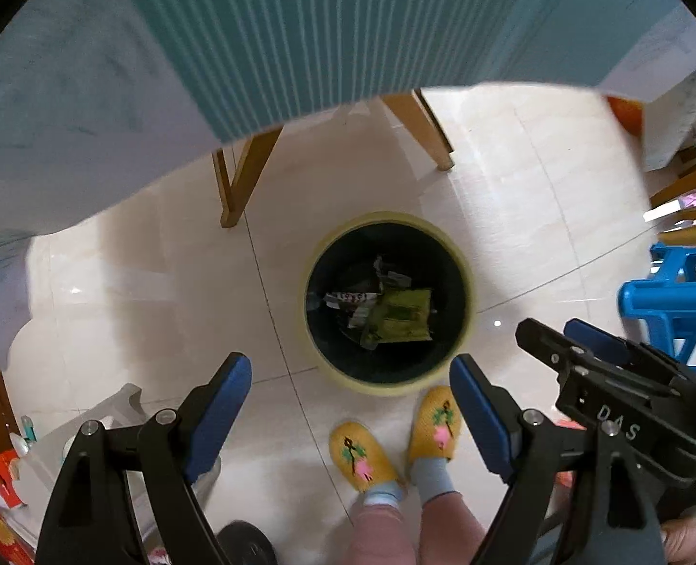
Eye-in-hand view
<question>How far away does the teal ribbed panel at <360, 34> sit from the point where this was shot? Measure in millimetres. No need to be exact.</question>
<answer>58mm</answer>
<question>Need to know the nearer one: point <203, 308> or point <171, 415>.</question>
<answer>point <171, 415></answer>
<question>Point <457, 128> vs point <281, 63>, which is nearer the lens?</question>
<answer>point <281, 63></answer>
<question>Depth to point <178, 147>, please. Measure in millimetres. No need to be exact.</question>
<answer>80mm</answer>
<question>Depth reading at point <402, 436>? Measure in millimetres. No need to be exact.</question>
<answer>618mm</answer>
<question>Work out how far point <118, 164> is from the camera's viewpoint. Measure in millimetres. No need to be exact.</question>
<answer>70mm</answer>
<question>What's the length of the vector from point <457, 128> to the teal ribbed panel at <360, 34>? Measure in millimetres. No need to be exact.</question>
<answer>725mm</answer>
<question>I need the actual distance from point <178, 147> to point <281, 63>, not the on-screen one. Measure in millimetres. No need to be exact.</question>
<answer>45mm</answer>
